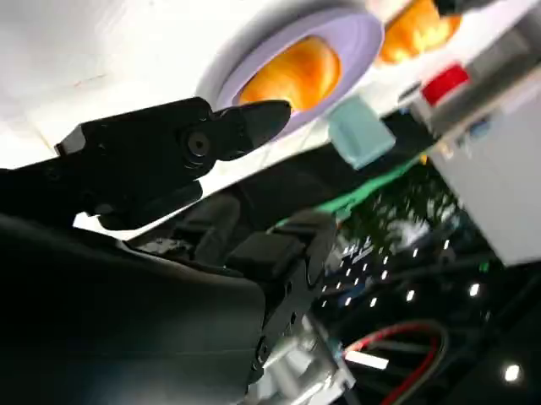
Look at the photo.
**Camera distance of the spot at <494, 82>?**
1.727 meters

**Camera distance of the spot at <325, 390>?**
1.712 meters

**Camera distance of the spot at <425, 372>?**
3.957 meters

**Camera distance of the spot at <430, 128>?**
1.190 meters

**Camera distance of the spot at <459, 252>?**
4.516 meters

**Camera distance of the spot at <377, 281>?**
5.038 meters

